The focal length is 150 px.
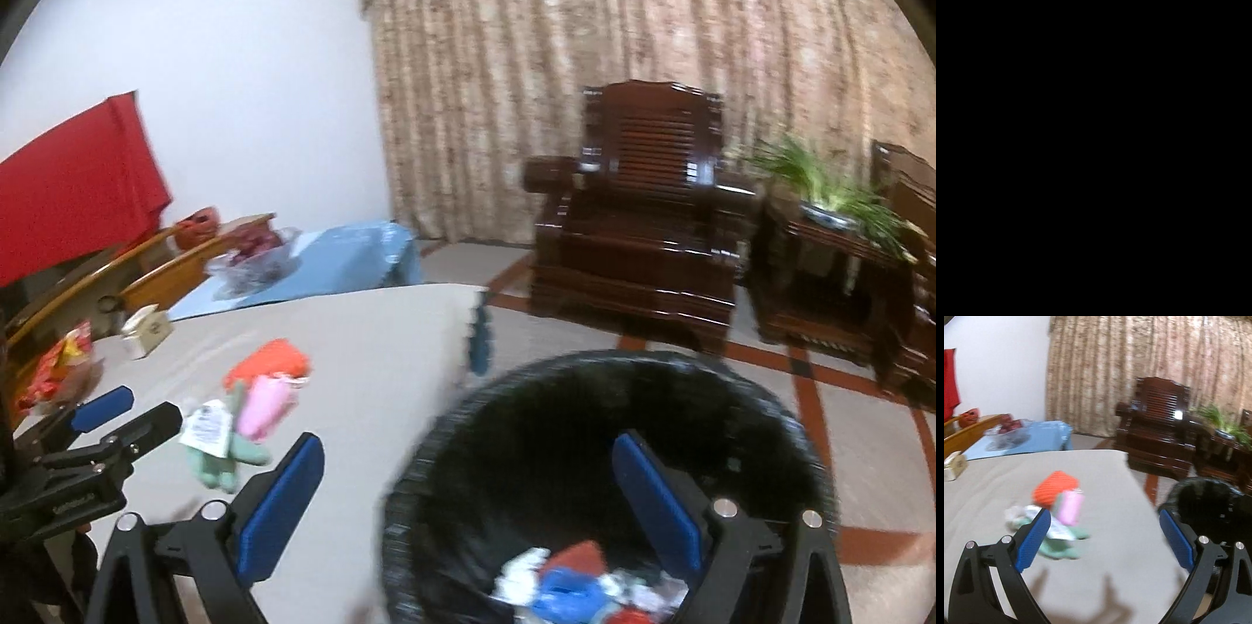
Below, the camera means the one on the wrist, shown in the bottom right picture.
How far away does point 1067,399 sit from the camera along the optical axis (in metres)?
2.167

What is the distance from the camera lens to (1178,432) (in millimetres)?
1490

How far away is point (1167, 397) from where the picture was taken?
1.503 metres

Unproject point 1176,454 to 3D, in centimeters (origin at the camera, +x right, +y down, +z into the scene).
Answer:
(70.5, -14.2, 118.4)

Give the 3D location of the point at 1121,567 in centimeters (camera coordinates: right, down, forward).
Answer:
(3.5, 15.4, 19.3)

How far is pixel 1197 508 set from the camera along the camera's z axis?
370 millimetres

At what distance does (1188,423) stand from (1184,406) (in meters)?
0.531

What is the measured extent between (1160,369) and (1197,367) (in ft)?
1.808

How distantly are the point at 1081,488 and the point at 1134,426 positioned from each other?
1354 millimetres

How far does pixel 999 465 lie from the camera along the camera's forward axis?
17.70 inches

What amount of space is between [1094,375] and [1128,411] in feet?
3.823

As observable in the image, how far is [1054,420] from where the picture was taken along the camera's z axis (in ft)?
7.942

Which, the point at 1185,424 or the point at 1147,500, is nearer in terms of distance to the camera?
the point at 1147,500

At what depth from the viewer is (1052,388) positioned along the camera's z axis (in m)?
2.176

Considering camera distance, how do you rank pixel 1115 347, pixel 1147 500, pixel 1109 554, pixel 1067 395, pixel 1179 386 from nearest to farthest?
pixel 1109 554 → pixel 1147 500 → pixel 1179 386 → pixel 1115 347 → pixel 1067 395

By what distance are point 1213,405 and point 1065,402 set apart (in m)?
2.186

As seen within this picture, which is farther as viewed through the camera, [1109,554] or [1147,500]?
[1147,500]

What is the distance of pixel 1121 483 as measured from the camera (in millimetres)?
389

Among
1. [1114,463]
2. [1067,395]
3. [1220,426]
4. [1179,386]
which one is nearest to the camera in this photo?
[1114,463]

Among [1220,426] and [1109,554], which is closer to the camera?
[1109,554]

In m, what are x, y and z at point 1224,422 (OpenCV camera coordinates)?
(1.378, -0.531, 1.094)

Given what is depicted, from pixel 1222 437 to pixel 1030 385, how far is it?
105.07 inches

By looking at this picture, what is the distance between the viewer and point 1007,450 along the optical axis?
1.817ft
